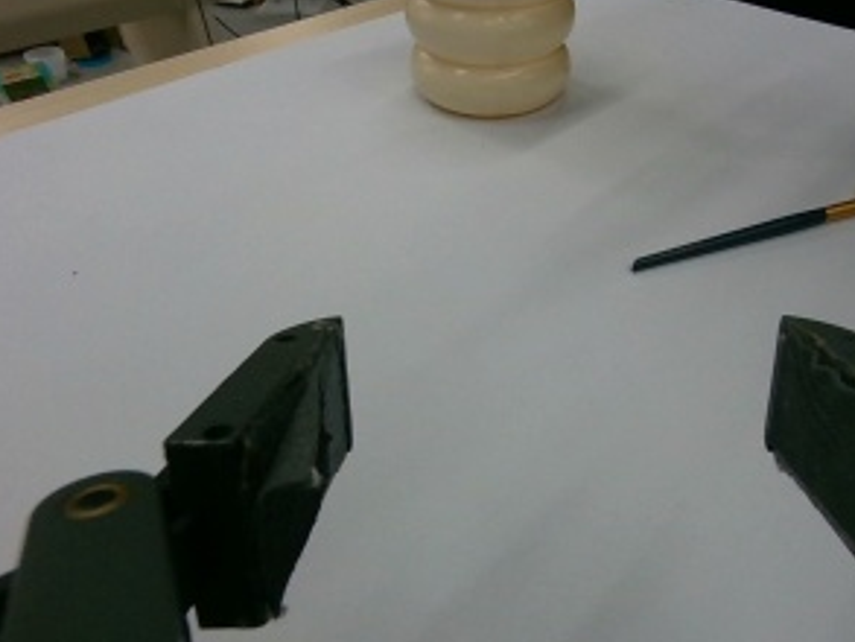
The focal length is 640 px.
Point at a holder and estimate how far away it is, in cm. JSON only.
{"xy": [491, 36], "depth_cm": 35.3}
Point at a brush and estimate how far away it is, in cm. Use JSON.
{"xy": [768, 229], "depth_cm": 30.7}
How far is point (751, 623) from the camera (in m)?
0.179
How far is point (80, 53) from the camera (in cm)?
206.5
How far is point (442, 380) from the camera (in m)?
0.242
